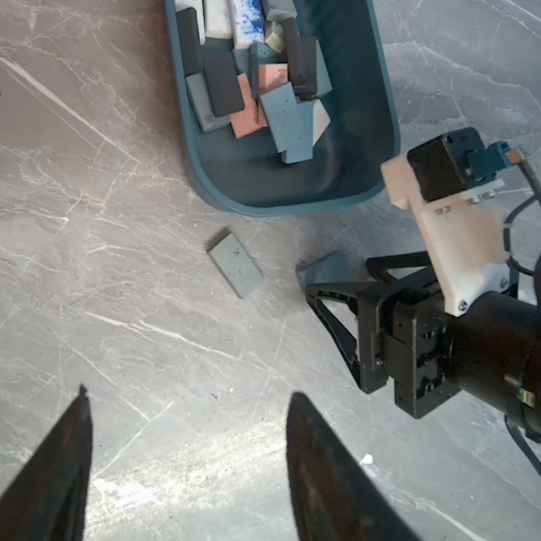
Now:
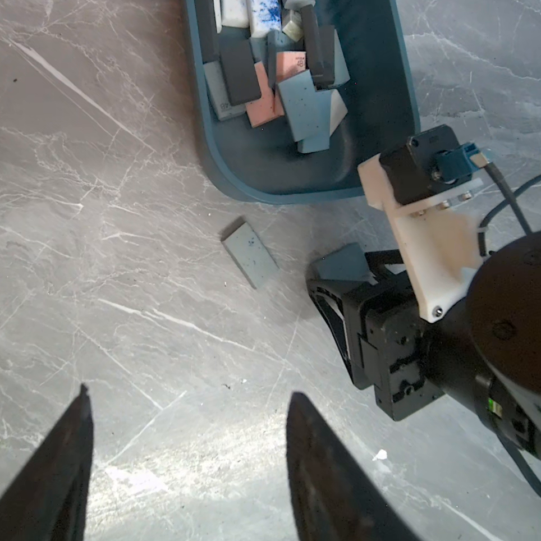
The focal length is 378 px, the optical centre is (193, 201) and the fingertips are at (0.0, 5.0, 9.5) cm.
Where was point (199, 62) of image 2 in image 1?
[181, 74]
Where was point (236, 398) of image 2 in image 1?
[223, 407]
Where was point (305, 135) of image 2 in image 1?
[288, 146]
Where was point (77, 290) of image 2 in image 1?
[63, 304]
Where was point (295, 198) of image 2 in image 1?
[279, 209]
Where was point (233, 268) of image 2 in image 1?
[219, 278]
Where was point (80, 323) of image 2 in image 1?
[66, 337]
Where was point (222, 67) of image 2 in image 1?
[206, 78]
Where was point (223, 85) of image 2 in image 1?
[206, 97]
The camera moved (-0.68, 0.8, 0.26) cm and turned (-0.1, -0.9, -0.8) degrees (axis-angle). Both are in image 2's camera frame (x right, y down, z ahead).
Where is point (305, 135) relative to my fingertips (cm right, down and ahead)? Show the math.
Same point in image 1: (288, 146)
Lens distortion: small, but non-square pixels can throw off triangulation
Depth by eye ≈ 28.9 cm
Right of the camera ≈ 8.6 cm
Down from the camera ≈ -4.7 cm
Offset = (right, down, depth) − fingertips = (8.6, -4.7, 28.9) − (0.0, 5.0, 9.5) = (8.6, -9.7, 19.4) cm
Is that point where the fingertips would close? no
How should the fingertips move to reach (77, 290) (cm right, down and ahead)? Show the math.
Same point in image 1: (63, 304)
Lens distortion: small, but non-square pixels can throw off triangulation
Depth by eye ≈ 27.4 cm
Right of the camera ≈ -8.4 cm
Down from the camera ≈ 6.1 cm
Offset = (right, down, depth) − fingertips = (-8.4, 6.1, 27.4) − (0.0, 5.0, 9.5) = (-8.4, 1.1, 17.9) cm
Is that point where the fingertips would close? no
